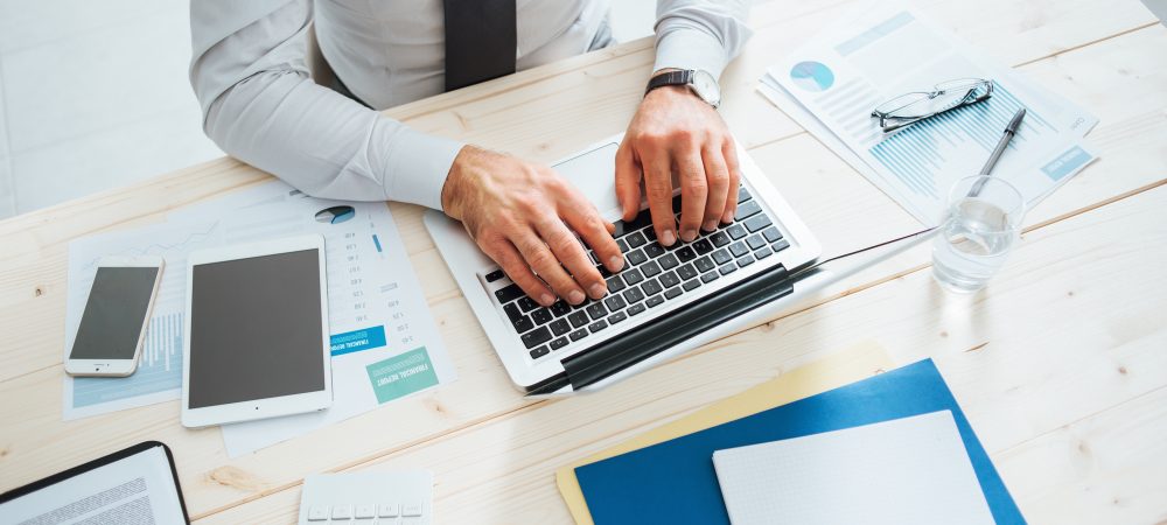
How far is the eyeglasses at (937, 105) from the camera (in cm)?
97.1
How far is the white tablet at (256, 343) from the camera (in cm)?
78.9
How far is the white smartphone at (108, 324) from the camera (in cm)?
80.5
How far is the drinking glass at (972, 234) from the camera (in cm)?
84.8
